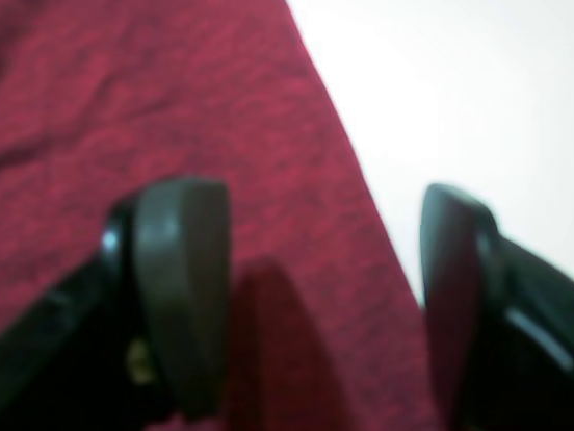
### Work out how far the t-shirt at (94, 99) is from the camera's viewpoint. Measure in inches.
6.6 inches

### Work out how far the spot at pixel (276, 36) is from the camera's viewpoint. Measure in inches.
5.9 inches

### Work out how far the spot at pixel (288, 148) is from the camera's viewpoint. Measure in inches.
5.6 inches

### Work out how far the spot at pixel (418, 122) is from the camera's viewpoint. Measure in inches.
5.0 inches

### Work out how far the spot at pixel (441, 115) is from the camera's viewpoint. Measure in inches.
5.0 inches

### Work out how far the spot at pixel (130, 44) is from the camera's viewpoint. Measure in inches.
6.7 inches

